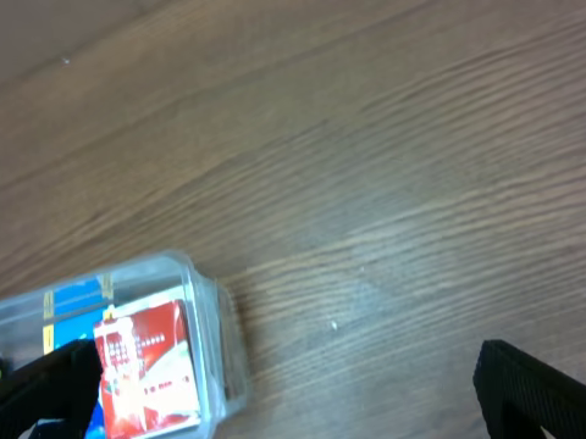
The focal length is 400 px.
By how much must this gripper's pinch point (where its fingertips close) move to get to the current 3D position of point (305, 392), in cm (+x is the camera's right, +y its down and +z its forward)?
(1.3, 11.0, 23.5)

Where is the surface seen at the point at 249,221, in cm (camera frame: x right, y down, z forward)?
(-4.3, 0.2, 38.8)

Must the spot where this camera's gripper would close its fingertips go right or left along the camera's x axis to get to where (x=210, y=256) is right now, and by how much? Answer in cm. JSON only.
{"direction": "left", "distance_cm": 7.8}

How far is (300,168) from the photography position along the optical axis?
39.1 cm

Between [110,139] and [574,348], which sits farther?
[110,139]

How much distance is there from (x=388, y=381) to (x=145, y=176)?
32.1 centimetres

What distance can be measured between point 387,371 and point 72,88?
1.653 feet

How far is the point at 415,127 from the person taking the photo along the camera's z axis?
0.373m

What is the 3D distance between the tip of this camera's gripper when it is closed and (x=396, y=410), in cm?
25.8

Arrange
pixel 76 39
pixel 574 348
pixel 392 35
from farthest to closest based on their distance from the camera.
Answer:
1. pixel 76 39
2. pixel 392 35
3. pixel 574 348

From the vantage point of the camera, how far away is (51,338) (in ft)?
1.190

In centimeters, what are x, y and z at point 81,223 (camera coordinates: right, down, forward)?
(-23.9, 0.5, 43.8)

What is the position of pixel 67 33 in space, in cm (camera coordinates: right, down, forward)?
(-29.6, -24.5, 50.7)

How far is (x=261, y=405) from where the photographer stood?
335 millimetres

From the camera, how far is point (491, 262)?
324mm

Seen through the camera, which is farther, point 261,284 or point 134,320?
point 261,284

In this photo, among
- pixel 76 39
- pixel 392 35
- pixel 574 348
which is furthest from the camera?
pixel 76 39

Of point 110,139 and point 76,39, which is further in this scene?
point 76,39

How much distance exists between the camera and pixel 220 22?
47.4cm

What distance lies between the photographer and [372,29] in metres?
0.417

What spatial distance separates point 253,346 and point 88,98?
0.377 meters

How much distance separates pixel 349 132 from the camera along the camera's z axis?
1.277ft

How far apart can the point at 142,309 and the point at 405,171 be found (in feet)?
0.842

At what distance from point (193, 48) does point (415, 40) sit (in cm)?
25.6

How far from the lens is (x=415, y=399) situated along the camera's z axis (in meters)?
0.309

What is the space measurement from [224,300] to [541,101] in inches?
12.98

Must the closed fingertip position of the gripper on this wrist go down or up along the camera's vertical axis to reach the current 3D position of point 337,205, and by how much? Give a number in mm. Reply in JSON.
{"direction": "up", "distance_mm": 47}
